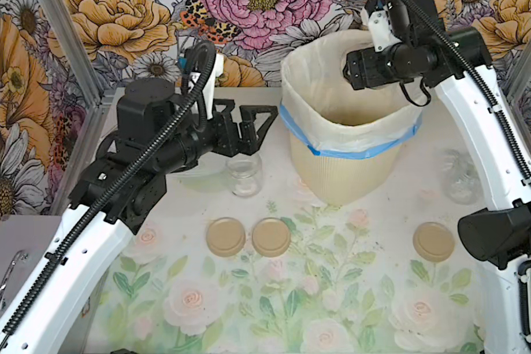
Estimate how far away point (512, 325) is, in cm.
62.2
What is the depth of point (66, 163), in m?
1.130
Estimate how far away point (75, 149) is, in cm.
117.5
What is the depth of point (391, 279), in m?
0.895
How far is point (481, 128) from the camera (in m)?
0.548
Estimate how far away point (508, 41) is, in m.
1.155
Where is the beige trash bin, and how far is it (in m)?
(331, 179), 0.849 m
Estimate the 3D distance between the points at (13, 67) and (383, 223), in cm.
85.7
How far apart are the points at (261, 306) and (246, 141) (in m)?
0.422
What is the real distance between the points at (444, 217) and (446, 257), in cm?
9.7
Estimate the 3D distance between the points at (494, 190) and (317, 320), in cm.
46.3
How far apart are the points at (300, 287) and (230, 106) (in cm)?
41.5
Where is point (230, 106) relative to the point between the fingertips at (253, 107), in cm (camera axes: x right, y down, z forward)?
-3.9, -0.3, 2.5
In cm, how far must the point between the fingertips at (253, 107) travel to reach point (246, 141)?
10.0
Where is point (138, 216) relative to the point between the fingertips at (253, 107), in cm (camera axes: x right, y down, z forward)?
-11.7, 13.5, -18.6
